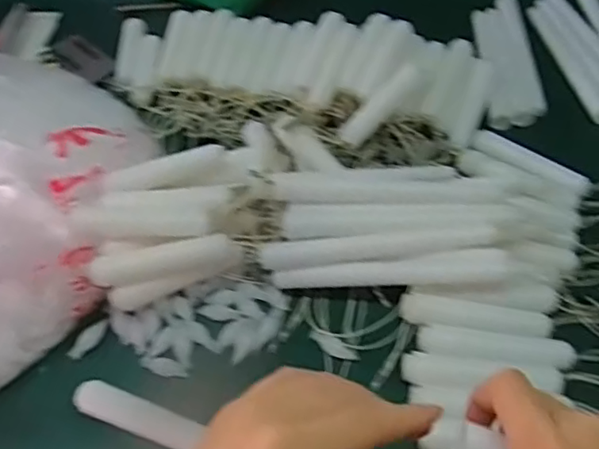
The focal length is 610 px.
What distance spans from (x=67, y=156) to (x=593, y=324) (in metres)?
0.364

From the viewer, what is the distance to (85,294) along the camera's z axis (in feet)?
1.342

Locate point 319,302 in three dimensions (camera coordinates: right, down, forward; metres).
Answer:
(0.013, 0.052, 0.409)

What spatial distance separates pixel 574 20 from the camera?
21.10 inches

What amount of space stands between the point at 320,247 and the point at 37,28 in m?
0.424

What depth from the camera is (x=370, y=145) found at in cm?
46.4

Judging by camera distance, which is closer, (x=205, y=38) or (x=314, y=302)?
(x=314, y=302)

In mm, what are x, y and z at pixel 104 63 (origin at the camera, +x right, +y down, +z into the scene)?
(-184, -152, 577)

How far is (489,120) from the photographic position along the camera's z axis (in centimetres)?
47.8

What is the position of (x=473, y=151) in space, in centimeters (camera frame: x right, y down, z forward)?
(12.9, -5.4, 44.7)

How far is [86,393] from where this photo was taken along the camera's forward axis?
0.372 meters

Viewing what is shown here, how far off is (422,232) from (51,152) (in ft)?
0.842

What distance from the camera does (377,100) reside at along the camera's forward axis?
45.5cm

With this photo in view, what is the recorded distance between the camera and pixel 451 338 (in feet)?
1.182

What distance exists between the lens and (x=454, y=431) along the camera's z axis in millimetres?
326

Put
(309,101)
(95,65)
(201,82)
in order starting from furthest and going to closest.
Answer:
(95,65) > (201,82) > (309,101)

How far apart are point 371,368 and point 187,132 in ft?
0.807

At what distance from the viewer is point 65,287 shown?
1.334 feet

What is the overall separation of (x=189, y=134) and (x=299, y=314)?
0.186 meters

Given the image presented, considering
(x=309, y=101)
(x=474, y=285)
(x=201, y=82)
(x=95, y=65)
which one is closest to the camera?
(x=474, y=285)

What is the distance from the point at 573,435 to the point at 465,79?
326 millimetres

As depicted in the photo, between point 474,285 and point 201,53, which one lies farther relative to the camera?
point 201,53
